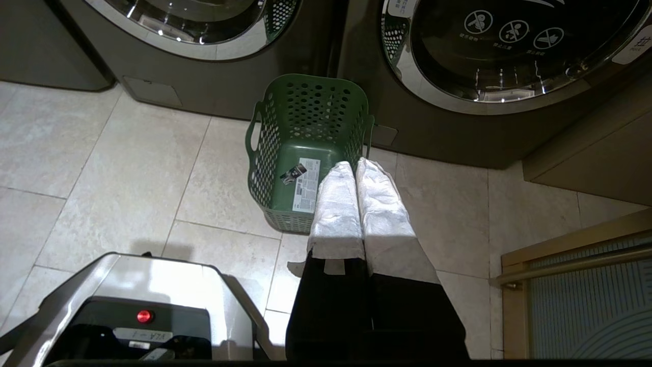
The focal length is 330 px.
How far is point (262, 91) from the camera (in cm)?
101.6
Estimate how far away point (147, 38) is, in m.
0.839
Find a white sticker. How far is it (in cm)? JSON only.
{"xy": [308, 179], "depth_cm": 112.6}
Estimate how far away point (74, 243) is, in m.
0.977
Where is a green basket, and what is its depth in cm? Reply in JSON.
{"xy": [313, 107], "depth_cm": 100.6}
